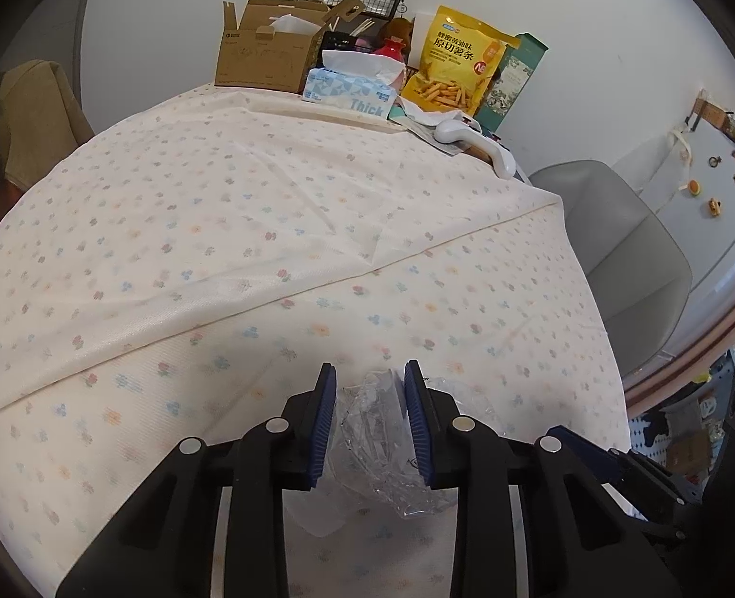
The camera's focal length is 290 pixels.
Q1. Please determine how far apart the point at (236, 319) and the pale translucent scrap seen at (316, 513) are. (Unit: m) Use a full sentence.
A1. Taking depth into account, the point at (236, 319) and the pale translucent scrap seen at (316, 513) are 0.106 m apart.

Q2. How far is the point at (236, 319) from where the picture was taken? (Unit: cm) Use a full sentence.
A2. From the viewpoint of this photo, the point at (236, 319) is 14.7 cm away.

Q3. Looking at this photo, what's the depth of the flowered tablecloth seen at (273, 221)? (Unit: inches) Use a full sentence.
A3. The flowered tablecloth seen at (273, 221) is at a depth of 7.7 in.

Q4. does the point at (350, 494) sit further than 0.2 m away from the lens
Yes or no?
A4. No.

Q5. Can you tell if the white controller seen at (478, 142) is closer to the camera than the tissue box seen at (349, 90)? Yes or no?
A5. No.

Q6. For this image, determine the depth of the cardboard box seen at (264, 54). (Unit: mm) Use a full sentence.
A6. The cardboard box seen at (264, 54) appears at a camera distance of 324 mm.

